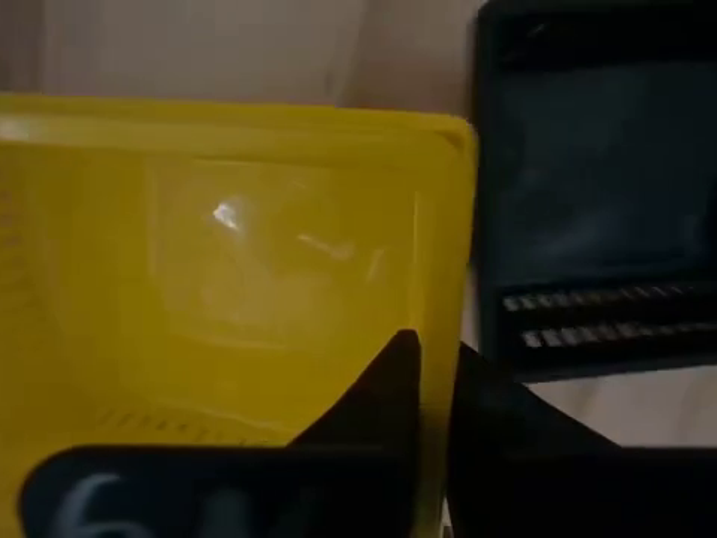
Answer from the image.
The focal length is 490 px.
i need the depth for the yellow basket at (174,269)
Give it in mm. Approximately 179 mm.
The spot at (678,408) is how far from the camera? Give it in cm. 23 cm.
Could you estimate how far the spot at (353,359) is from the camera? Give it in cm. About 17 cm.
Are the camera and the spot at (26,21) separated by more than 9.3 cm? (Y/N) Y
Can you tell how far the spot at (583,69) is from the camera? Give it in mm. The camera is 180 mm from the spot at (583,69).
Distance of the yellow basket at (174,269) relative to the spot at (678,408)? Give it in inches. The distance is about 10 in.
